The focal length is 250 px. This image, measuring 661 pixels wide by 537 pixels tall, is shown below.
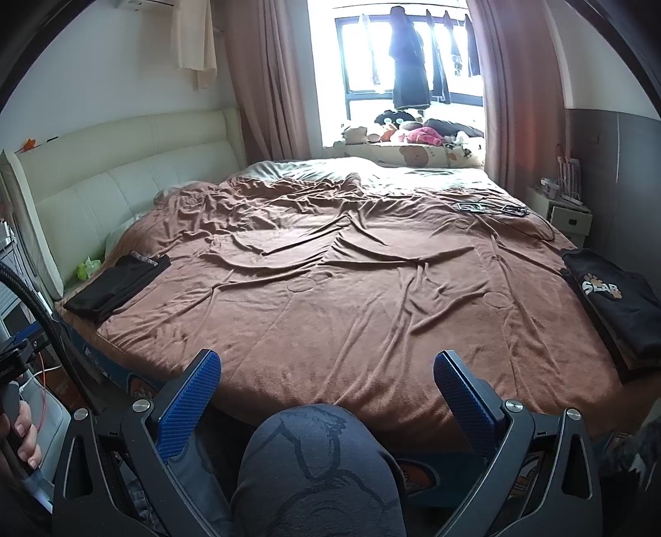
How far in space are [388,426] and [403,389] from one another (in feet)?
0.131

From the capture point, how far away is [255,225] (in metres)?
0.700

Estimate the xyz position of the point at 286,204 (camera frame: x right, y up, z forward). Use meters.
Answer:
(-0.121, 0.231, 0.784)

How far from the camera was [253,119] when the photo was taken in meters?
1.689

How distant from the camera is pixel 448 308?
12.68 inches

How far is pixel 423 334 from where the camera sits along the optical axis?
0.293 m

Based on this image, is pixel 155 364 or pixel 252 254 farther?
pixel 252 254

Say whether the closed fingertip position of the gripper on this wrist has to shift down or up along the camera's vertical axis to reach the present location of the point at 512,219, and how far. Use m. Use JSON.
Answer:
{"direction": "up", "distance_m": 0.184}

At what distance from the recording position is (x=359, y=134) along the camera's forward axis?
167.1 centimetres

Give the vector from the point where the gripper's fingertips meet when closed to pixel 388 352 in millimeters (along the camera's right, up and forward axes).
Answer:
(68, -44, 143)

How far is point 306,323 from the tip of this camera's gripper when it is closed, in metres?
0.206

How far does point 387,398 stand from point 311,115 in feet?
6.748

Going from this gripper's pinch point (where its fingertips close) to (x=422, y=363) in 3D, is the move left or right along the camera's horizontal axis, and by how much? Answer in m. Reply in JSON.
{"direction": "right", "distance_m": 0.104}

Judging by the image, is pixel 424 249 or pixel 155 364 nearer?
pixel 155 364

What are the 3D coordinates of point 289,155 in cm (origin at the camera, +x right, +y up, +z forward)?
(-27.7, 94.5, 184.4)

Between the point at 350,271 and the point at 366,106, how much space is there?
236.6 centimetres

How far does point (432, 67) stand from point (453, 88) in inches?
14.95

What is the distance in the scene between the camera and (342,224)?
624 millimetres

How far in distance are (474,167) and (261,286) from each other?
166.8cm

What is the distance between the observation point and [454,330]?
0.294m

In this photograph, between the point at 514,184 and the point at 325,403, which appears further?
the point at 514,184

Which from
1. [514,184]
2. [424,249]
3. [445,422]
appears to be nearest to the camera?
[445,422]

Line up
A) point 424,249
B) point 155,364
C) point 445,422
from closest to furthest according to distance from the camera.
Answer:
1. point 445,422
2. point 155,364
3. point 424,249

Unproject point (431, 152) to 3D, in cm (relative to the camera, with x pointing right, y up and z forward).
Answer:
(72.4, 86.3, 153.4)

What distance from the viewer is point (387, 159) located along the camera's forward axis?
1.672 meters

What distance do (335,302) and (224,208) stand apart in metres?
0.606

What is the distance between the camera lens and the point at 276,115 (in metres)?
1.670
